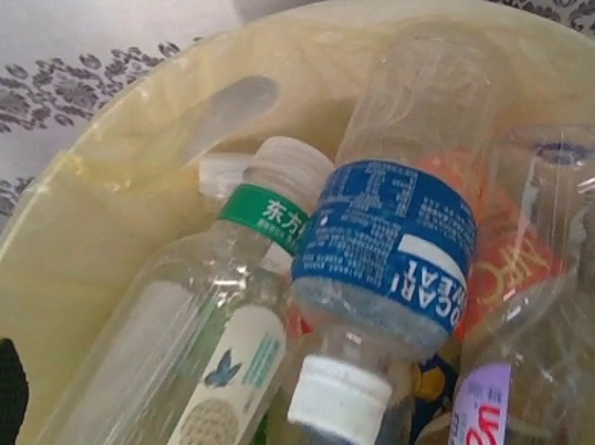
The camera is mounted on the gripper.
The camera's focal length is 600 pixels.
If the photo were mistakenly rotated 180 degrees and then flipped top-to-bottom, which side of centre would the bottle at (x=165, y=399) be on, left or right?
Right
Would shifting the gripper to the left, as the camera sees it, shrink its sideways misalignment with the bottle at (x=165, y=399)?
Yes
